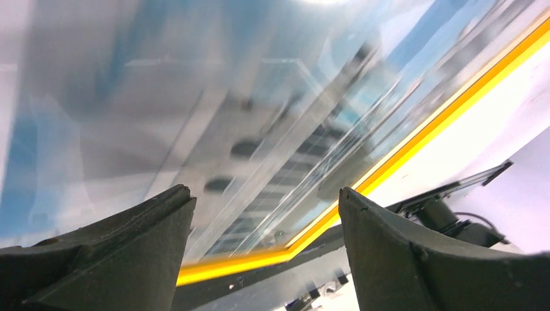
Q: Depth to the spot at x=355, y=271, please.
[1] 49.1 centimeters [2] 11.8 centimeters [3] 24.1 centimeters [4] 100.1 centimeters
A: [2] 11.8 centimeters
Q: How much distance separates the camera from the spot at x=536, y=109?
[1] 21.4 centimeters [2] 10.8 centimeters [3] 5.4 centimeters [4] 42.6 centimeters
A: [4] 42.6 centimeters
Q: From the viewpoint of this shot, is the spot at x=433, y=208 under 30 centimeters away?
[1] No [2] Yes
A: [1] No
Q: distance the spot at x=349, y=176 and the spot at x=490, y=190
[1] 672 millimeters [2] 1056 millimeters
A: [1] 672 millimeters
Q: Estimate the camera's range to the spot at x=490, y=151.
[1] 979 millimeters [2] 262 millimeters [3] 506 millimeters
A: [3] 506 millimeters
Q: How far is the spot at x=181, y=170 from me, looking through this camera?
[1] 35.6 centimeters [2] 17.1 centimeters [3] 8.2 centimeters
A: [2] 17.1 centimeters
